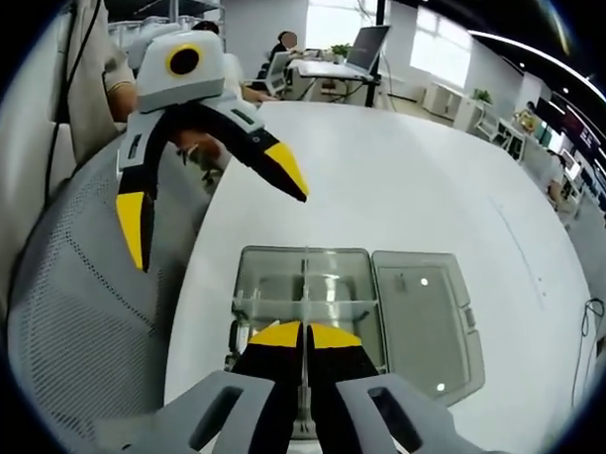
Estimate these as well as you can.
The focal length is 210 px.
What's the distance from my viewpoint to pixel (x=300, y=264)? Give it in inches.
Maybe 7.9 in.
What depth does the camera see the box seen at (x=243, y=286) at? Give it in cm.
The box seen at (x=243, y=286) sits about 16.7 cm away.
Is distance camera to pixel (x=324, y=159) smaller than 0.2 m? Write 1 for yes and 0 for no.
0
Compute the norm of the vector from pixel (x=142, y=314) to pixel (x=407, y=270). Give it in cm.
Just about 29.3 cm.
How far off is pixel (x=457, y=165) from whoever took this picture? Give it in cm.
About 41.4 cm from the camera.
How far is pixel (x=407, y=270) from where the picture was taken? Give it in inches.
It's roughly 7.7 in from the lens.
